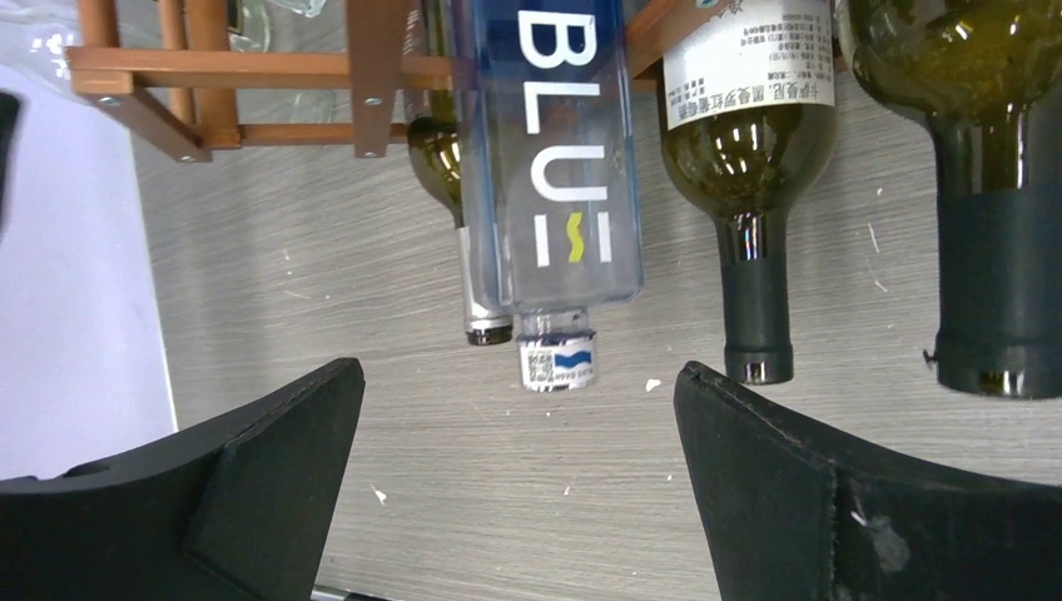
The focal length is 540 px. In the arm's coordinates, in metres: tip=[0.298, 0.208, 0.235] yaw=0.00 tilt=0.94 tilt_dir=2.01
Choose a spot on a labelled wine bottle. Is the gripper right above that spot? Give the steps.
Labelled wine bottle: at (747, 90)
Where the gripper would land: (694, 319)
Gap right in the picture ≈ 0.045 m
Gap up in the picture ≈ 0.099 m
Picture right, in the arm's axes = (cos(yaw), sin(yaw)) = (cos(0.00), sin(0.00)) = (1.000, 0.000)
Picture up, in the arm's axes = (-sin(yaw), cos(yaw)) = (0.000, 1.000)
Move = gap right × picture right + gap up × picture up = 0.045 × (1.000, 0.000) + 0.099 × (0.000, 1.000) = (0.045, 0.099) m
New position = tip + move = (0.298, 0.208) + (0.045, 0.099) = (0.343, 0.307) m
Length of the move = √(0.045² + 0.099²) = 0.109 m
Lined up (within 0.02 m)? 0.109 ≥ 0.02, so no
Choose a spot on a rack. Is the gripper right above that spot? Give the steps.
Rack: at (193, 128)
Where the gripper would land: (694, 319)
Gap right in the picture ≈ -0.228 m
Gap up in the picture ≈ 0.107 m
Picture right, in the arm's axes = (cos(yaw), sin(yaw)) = (cos(0.00), sin(0.00)) = (1.000, 0.000)
Picture up, in the arm's axes = (-sin(yaw), cos(yaw)) = (0.000, 1.000)
Move = gap right × picture right + gap up × picture up = -0.228 × (1.000, 0.000) + 0.107 × (0.000, 1.000) = (-0.228, 0.107) m
New position = tip + move = (0.298, 0.208) + (-0.228, 0.107) = (0.070, 0.315) m
Length of the move = √((-0.228)² + 0.107²) = 0.252 m
Lined up (within 0.02 m)? 0.252 ≥ 0.02, so no
